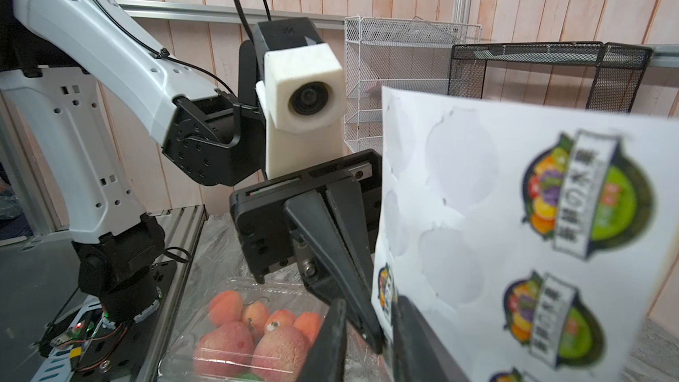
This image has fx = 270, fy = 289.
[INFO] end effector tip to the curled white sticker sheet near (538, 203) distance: 7 centimeters
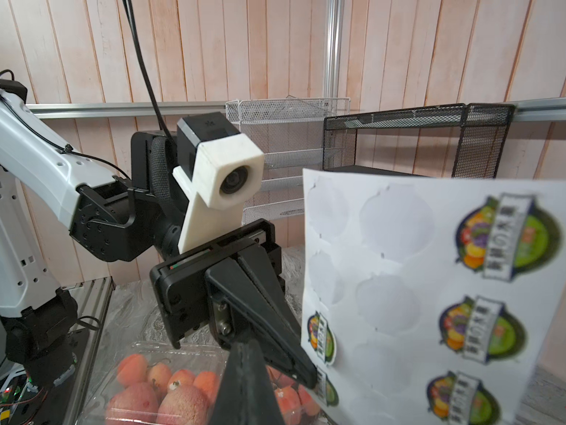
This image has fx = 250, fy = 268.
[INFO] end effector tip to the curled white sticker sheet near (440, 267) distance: 7 centimeters
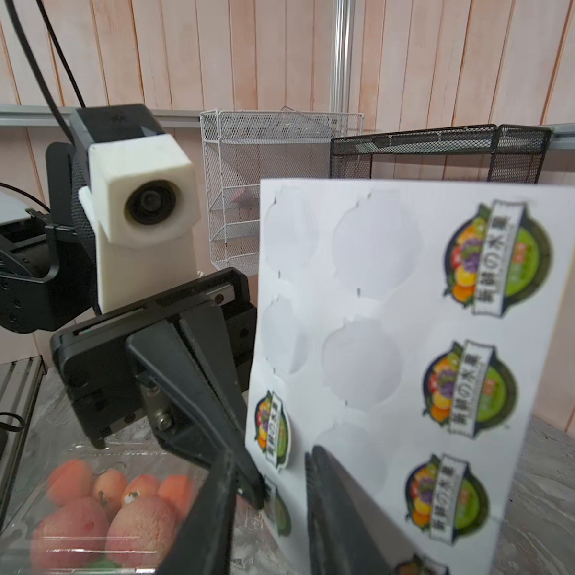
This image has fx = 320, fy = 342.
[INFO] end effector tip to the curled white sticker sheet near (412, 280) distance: 6 centimeters
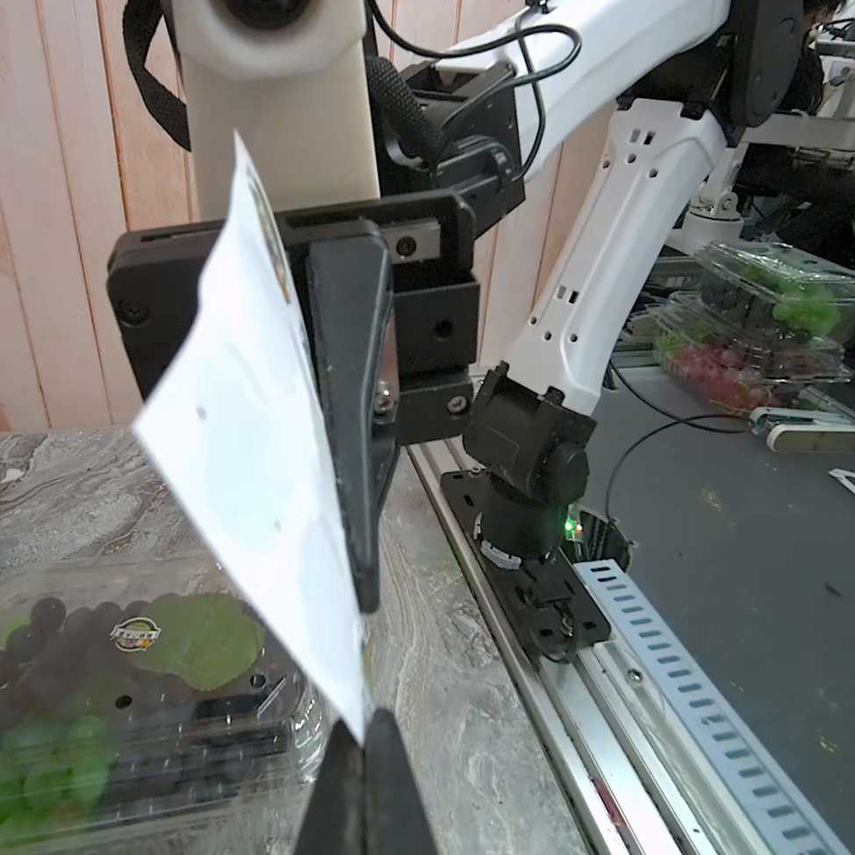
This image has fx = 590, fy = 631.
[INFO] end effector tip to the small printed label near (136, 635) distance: 26 centimeters
